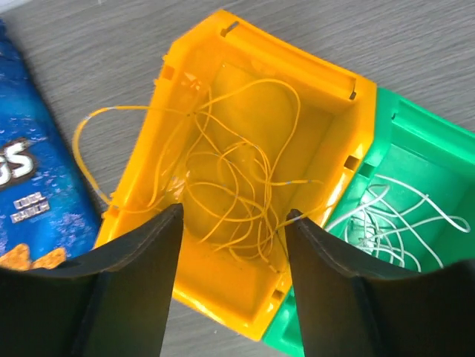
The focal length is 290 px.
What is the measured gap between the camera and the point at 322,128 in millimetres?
230

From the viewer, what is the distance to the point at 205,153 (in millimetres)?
239

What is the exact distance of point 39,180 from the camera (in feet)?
0.77

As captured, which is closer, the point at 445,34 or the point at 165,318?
the point at 165,318

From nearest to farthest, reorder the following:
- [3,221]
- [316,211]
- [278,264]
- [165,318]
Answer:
[165,318], [316,211], [278,264], [3,221]

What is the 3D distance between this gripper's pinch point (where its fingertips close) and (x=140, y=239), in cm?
5.9

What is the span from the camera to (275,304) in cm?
17.5

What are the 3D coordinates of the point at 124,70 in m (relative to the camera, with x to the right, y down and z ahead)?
(-0.094, -0.089, 0.238)

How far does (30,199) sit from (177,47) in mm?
179

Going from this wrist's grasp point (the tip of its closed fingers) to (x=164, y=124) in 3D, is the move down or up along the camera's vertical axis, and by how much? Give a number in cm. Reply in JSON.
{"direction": "up", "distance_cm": 5.0}

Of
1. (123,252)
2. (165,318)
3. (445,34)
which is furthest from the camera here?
(445,34)

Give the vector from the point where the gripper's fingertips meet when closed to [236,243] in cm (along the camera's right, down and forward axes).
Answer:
(0.1, 3.7, 9.9)

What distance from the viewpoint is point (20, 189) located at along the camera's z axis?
234 millimetres

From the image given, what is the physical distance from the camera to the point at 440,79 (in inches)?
8.72

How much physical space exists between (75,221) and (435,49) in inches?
12.45

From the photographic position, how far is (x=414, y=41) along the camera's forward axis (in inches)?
8.61

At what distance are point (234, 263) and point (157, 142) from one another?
0.12 meters

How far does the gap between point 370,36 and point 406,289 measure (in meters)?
0.23

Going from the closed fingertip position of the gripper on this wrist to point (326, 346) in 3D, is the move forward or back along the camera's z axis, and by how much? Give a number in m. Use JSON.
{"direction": "back", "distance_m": 0.065}

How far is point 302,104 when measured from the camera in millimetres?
227

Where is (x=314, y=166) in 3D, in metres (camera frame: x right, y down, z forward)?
(0.056, -0.008, 0.214)

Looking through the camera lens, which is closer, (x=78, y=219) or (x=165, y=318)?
(x=165, y=318)

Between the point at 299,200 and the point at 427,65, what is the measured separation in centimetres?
14.5

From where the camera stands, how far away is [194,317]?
0.879ft

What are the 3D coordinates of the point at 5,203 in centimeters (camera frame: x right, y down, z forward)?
(-19.2, 2.1, 23.6)

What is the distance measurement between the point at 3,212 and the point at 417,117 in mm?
323

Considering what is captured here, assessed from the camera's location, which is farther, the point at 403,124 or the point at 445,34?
the point at 445,34
